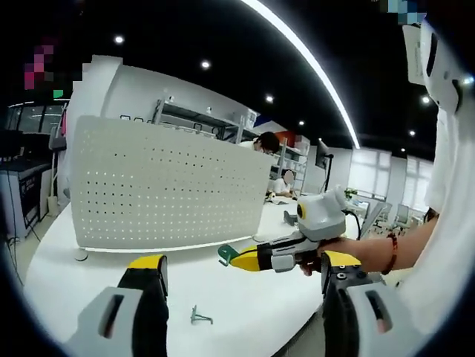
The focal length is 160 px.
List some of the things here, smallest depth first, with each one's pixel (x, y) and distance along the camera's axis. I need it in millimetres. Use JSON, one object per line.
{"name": "white pegboard", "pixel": [134, 185], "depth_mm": 341}
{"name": "black monitor", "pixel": [322, 152], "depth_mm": 1958}
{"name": "metal shelving unit", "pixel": [227, 129], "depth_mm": 3221}
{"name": "green potted plant", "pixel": [349, 193], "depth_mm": 3301}

